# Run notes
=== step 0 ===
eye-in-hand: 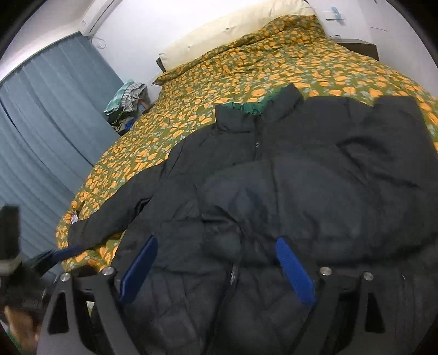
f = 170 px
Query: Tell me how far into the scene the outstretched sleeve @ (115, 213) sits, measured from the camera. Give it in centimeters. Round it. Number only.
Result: 35
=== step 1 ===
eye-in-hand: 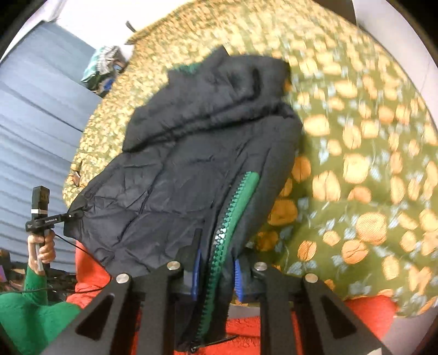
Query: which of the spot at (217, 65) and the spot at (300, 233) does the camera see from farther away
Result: spot at (217, 65)
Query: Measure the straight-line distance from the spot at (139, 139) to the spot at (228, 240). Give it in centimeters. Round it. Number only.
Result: 42
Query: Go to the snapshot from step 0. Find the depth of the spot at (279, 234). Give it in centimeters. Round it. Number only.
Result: 15
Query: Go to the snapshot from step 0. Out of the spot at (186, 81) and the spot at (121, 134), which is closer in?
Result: spot at (186, 81)
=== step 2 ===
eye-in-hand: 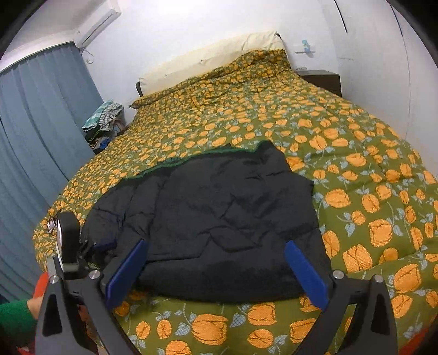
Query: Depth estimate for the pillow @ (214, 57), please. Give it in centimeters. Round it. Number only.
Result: 126
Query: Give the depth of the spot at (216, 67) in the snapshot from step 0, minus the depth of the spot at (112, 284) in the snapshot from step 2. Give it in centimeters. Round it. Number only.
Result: 100
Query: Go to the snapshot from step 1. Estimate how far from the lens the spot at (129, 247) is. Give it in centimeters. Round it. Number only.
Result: 26
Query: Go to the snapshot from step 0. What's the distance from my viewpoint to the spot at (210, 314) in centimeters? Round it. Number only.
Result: 12
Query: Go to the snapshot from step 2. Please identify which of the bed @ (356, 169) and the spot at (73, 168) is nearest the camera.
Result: bed @ (356, 169)
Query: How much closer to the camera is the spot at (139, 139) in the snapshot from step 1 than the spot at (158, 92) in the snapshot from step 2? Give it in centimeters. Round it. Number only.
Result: 107
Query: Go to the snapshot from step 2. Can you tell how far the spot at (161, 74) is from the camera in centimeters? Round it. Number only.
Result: 146
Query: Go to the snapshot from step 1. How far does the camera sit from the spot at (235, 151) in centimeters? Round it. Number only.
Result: 27
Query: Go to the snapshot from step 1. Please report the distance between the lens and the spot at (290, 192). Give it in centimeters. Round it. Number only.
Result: 23
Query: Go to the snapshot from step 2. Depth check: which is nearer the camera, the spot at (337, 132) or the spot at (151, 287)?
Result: spot at (151, 287)
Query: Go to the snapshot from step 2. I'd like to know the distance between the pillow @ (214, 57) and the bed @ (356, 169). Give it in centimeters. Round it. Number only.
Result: 161
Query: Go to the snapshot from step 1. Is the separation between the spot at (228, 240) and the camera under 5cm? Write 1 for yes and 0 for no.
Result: 0
